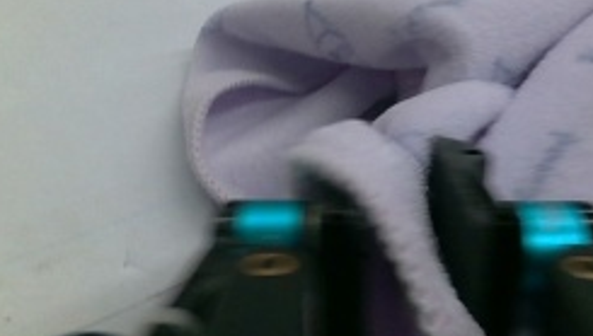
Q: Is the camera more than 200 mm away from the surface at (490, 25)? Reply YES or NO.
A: NO
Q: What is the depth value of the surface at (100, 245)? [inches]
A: 6 in
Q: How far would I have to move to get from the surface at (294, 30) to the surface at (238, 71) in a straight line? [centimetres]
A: 3 cm
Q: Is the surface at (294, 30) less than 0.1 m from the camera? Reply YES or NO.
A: NO
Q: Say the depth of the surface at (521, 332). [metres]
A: 0.07 m
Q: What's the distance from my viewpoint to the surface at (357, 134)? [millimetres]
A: 94 mm
